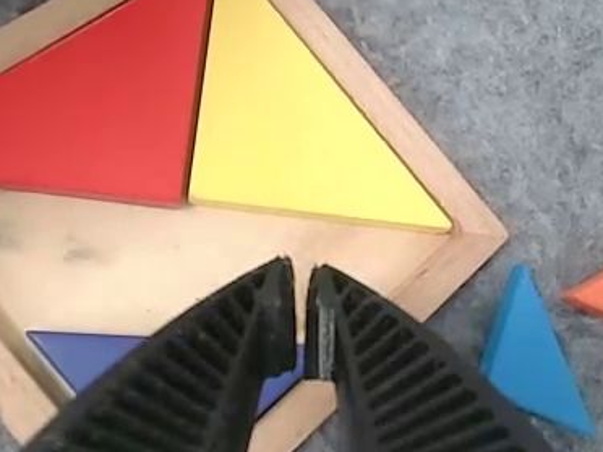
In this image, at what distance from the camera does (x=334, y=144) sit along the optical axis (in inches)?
7.41

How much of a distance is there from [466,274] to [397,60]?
6.5 cm

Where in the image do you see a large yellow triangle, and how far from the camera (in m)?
[287,127], 0.186 m

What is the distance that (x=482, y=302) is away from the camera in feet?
0.650

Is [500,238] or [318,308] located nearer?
[318,308]

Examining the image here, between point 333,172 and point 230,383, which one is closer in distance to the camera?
point 230,383

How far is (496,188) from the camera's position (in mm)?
206

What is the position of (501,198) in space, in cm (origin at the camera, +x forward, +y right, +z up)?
(20.6, 5.7, 0.8)

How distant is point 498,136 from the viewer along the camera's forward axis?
210mm

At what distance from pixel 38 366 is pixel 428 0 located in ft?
0.475

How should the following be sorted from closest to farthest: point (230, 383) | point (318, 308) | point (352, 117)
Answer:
point (230, 383) → point (318, 308) → point (352, 117)

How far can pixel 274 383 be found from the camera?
0.176 metres

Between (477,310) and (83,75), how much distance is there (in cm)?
11.8

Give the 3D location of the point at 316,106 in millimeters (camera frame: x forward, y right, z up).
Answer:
(189, 4, 31)

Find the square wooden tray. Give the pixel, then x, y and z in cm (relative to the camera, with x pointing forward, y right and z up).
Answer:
(91, 256), at (17.8, -4.9, -0.7)

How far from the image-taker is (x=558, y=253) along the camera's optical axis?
20.6 centimetres

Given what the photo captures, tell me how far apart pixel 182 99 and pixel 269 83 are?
2.3 centimetres

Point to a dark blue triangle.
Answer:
[102,353]

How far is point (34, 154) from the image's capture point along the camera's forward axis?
6.75 inches

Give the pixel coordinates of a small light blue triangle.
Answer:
(530, 353)

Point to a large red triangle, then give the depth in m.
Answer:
[75, 110], 0.175 m

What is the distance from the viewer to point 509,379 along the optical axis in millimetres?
188
